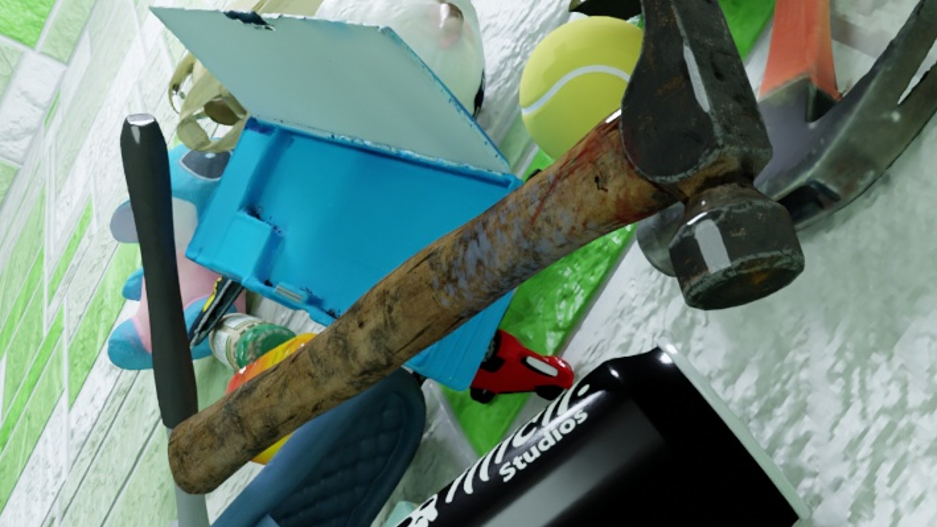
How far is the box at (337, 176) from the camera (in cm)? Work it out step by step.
Opposite edges: (152, 8), (517, 186)
Real size ≈ 18.7 cm
Size in pixels = sqrt((517 - 152)^2 + (186 - 8)^2) = 406 px
Focal length ≈ 1210 px
Distance = focal length * real size / size in pixels = 1210 * 18.7 / 406 = 55.7 cm
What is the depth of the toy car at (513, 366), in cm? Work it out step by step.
Opposite edges: (490, 342), (573, 383)
Real size ≈ 4.1 cm
Size in pixels = sqrt((573 - 490)^2 + (383 - 342)^2) = 93 px
Distance = focal length * real size / size in pixels = 1210 * 4.1 / 93 = 53.3 cm
